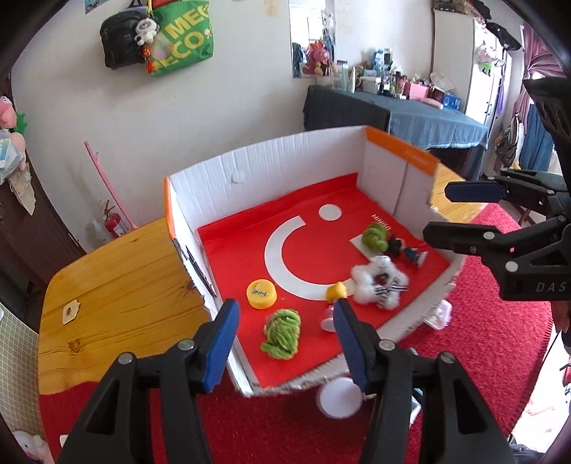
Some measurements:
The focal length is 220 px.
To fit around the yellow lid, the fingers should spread 1.2 inches.
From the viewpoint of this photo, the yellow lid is 8.4 inches away.
